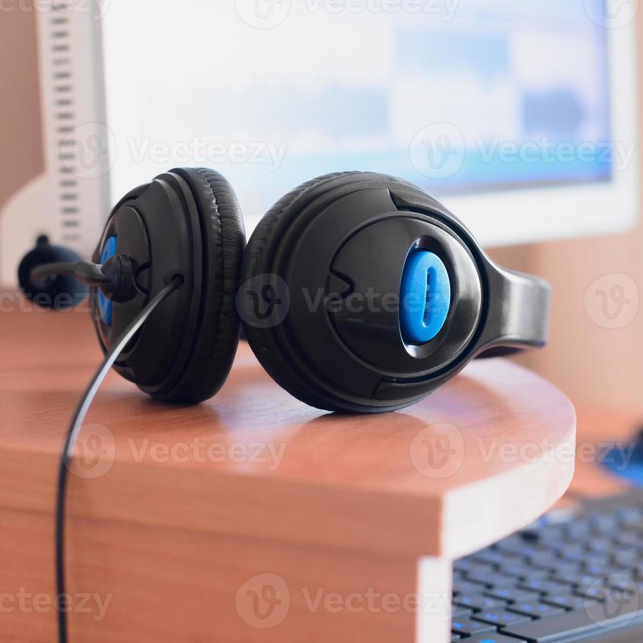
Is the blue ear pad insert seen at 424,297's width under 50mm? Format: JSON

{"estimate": true}

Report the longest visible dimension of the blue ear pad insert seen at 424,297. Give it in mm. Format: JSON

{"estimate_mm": 34}

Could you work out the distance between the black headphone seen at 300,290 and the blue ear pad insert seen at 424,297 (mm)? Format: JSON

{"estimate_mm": 44}

